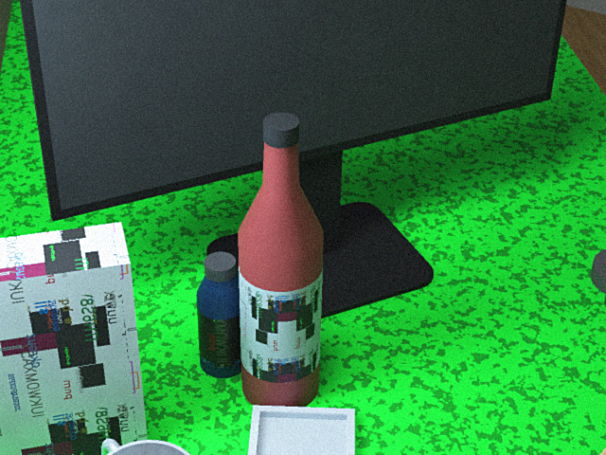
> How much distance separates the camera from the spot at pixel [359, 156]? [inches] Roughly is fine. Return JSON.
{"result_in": 57}
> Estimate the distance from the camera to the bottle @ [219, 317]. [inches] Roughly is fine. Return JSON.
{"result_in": 42}
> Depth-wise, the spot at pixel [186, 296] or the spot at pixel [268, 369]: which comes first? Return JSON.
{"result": "spot at pixel [268, 369]"}
